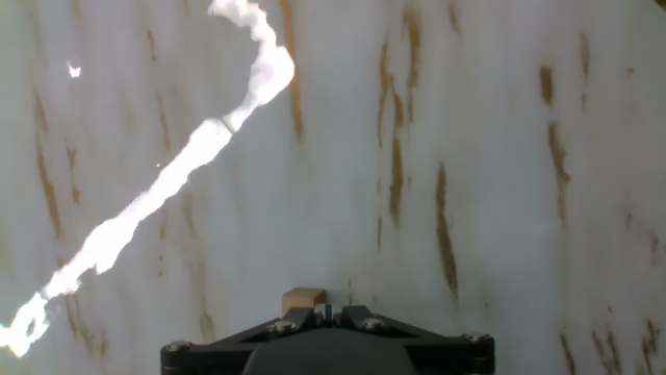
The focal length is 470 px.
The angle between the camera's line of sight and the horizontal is 72°.
